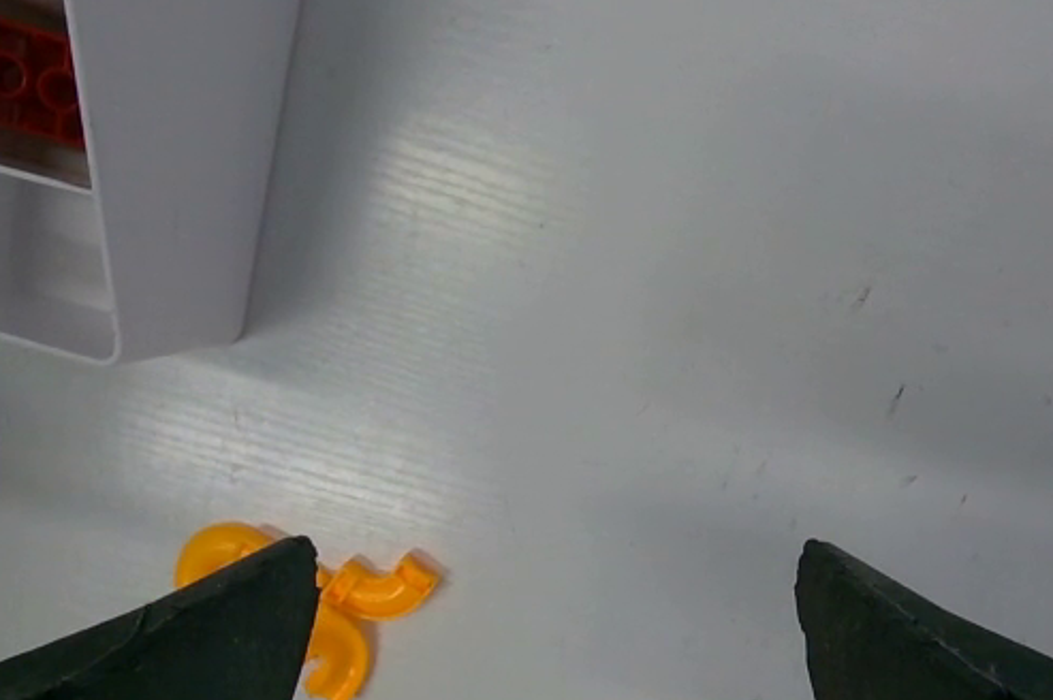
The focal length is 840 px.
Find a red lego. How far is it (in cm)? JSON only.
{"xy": [3, 69], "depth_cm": 26.2}
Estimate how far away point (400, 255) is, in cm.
29.4
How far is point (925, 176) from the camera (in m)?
0.273
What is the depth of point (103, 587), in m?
0.329
